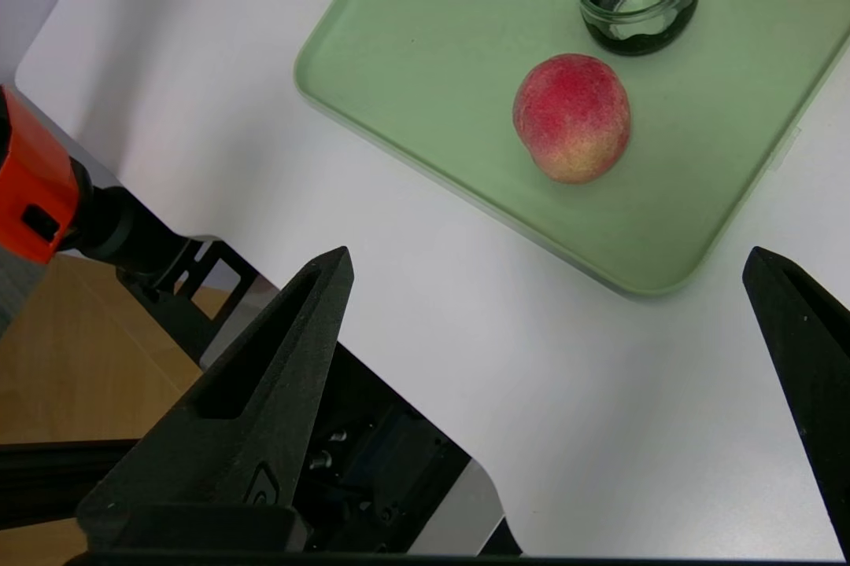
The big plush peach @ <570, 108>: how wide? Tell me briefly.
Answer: Around 6.6 centimetres across.
